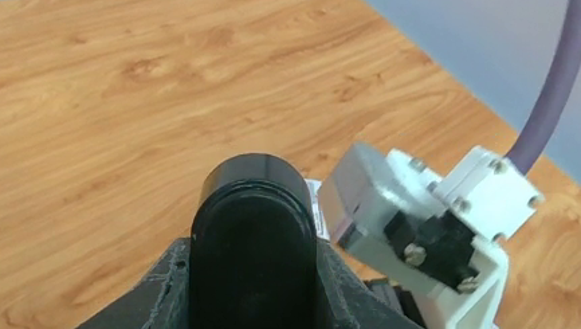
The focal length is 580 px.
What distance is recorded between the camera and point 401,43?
77.7 cm

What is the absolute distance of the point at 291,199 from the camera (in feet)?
0.397

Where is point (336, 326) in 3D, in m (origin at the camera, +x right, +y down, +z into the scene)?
(0.007, 0.026, 0.092)

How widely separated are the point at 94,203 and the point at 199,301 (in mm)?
381

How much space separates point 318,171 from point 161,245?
0.182 m

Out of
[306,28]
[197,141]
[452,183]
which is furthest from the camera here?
[306,28]

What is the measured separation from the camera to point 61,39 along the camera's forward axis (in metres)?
0.588

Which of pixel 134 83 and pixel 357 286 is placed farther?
pixel 134 83

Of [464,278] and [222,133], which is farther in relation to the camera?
[222,133]

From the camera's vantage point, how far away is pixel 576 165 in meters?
0.752

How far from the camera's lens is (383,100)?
68.4 centimetres

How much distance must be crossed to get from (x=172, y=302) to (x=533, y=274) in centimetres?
54.8

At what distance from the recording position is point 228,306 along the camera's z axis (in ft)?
0.400

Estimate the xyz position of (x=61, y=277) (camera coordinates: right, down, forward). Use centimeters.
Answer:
(-17.3, 8.5, 42.4)

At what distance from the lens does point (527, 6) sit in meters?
0.722

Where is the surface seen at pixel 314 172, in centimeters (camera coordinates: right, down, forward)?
(2.3, 0.8, 57.5)

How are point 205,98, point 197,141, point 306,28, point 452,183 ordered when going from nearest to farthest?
1. point 452,183
2. point 197,141
3. point 205,98
4. point 306,28

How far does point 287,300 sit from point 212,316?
1.6cm

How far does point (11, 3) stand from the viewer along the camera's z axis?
0.600m

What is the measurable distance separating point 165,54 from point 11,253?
281 millimetres

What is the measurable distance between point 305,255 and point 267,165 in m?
0.023

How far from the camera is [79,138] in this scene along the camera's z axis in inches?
20.19

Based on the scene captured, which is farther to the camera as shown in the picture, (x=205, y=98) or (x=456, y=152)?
(x=456, y=152)
